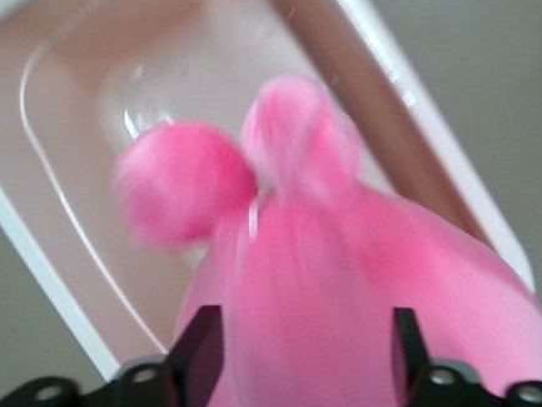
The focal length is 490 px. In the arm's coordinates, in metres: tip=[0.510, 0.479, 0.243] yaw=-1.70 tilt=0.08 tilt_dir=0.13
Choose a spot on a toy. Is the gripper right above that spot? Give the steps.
Toy: at (314, 269)
Where the gripper would land: (314, 311)
Offset right in the picture ≈ -0.001 m
Offset up in the picture ≈ 0.013 m
Picture right, in the arm's axes = (cos(yaw), sin(yaw)) = (cos(-1.70), sin(-1.70)) = (-0.129, -0.992)
Picture up, in the arm's axes = (-sin(yaw), cos(yaw)) = (0.992, -0.129)
Move = offset right × picture right + offset up × picture up = -0.001 × (-0.129, -0.992) + 0.013 × (0.992, -0.129) = (0.013, -0.001) m
New position = tip + move = (0.510, 0.479) + (0.013, -0.001) = (0.523, 0.478) m
Length of the move = √(0.013² + (-0.001)²) = 0.013 m
Lined up (within 0.02 m)? 0.013 < 0.02, so yes
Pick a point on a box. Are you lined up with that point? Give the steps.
Box: at (76, 43)
Where the gripper would land: (314, 311)
Offset right in the picture ≈ -0.186 m
Offset up in the picture ≈ 0.139 m
Picture right, in the arm's axes = (cos(yaw), sin(yaw)) = (cos(-1.70), sin(-1.70)) = (-0.129, -0.992)
Picture up, in the arm's axes = (-sin(yaw), cos(yaw)) = (0.992, -0.129)
Move = offset right × picture right + offset up × picture up = -0.186 × (-0.129, -0.992) + 0.139 × (0.992, -0.129) = (0.162, 0.167) m
New position = tip + move = (0.510, 0.479) + (0.162, 0.167) = (0.672, 0.646) m
Length of the move = √(0.162² + 0.167²) = 0.233 m
Lined up (within 0.02 m)? 0.233 ≥ 0.02, so no
